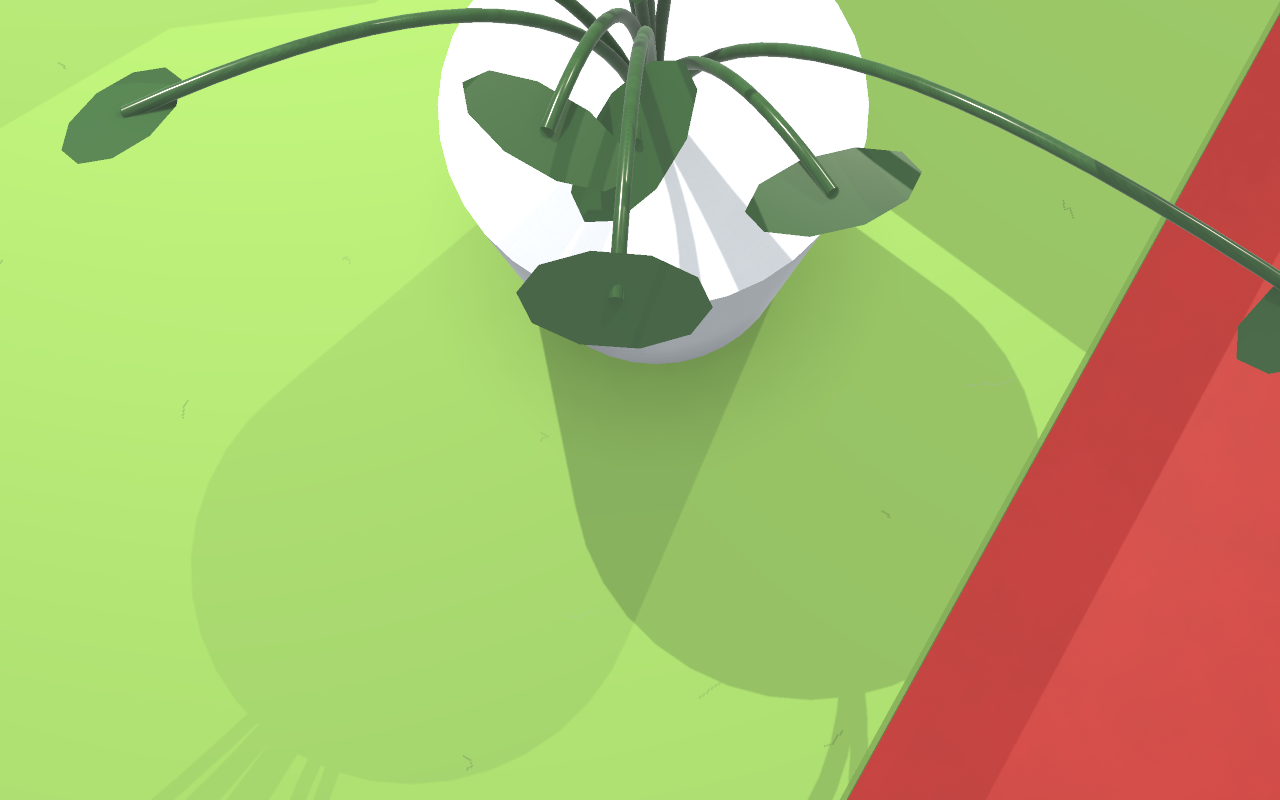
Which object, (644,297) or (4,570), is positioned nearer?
(644,297)

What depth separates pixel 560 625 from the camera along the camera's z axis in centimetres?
92.3

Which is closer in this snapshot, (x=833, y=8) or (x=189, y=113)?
(x=833, y=8)

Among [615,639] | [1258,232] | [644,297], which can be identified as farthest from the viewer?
[1258,232]

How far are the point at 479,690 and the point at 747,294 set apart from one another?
177 mm

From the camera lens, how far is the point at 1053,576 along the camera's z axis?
1874 millimetres

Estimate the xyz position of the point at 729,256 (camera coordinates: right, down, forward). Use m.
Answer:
(0.028, -0.045, 0.829)

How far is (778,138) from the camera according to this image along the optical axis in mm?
841

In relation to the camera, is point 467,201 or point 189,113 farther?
point 189,113

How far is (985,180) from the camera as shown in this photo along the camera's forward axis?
38.09 inches

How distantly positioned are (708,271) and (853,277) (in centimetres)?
14.1

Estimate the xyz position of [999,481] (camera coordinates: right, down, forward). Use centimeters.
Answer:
(12.7, 2.9, 93.5)

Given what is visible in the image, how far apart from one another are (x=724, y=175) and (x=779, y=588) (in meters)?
0.164

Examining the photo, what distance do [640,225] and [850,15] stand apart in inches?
7.65

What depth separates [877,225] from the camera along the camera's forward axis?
963 mm

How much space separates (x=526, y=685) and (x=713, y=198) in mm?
192

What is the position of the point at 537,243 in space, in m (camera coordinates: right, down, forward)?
(-0.032, -0.049, 0.832)

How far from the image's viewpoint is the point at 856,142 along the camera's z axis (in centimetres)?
84.0

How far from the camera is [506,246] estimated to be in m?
0.831

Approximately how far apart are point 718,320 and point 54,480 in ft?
0.817

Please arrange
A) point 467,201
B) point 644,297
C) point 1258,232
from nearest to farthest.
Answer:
point 644,297, point 467,201, point 1258,232

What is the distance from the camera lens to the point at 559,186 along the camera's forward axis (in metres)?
0.837

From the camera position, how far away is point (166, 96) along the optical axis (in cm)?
68.2
